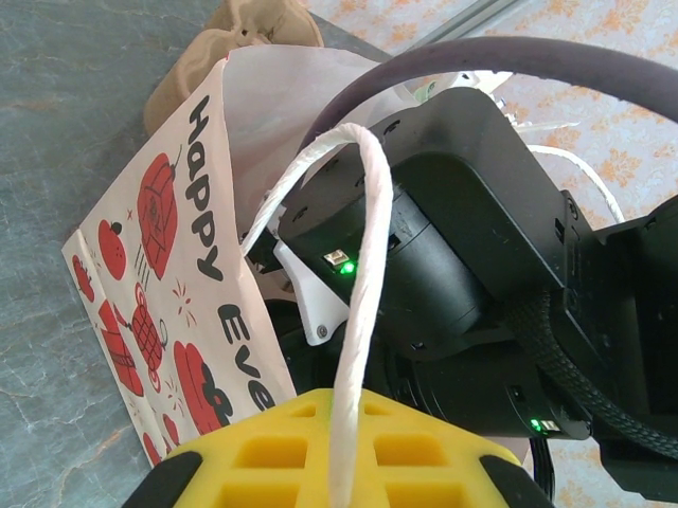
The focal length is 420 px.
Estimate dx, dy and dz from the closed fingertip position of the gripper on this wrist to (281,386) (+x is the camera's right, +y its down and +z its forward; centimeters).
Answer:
(-1.9, 1.0, 4.6)

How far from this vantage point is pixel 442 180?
3.81 inches

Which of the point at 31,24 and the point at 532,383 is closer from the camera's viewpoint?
the point at 532,383

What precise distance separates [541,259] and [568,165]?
0.662 meters

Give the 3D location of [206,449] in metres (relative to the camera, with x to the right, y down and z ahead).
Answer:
(-0.020, 0.031, 0.065)

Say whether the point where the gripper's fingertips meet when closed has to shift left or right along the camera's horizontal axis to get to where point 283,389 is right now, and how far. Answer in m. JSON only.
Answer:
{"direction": "left", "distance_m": 0.018}

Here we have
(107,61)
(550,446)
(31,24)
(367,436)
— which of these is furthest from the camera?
(550,446)

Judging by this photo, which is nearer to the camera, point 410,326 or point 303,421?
point 303,421

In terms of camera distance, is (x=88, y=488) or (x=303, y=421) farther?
(x=88, y=488)

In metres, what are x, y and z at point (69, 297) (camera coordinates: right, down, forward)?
(-0.205, 0.033, 0.320)

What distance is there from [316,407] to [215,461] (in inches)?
0.94

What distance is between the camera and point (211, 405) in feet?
0.618

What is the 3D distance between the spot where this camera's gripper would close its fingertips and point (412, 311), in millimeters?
39

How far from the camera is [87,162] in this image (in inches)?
13.89

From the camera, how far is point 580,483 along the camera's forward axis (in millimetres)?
655

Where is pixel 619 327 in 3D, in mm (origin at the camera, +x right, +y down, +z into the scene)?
(84, 21, 121)

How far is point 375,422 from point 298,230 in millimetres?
62

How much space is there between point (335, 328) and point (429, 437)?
0.448ft

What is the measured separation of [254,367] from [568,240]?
10.9 centimetres

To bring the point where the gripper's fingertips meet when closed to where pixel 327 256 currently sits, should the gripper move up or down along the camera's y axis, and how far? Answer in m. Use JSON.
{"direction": "up", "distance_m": 0.034}

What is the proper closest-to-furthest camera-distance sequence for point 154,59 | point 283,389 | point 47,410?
point 283,389 → point 47,410 → point 154,59

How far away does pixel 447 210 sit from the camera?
10.2 centimetres

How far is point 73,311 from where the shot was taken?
32.0cm

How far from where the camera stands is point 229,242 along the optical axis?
0.478 ft

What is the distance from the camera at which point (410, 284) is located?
11.5cm

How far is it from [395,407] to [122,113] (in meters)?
0.404

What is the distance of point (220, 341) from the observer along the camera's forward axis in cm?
16.4
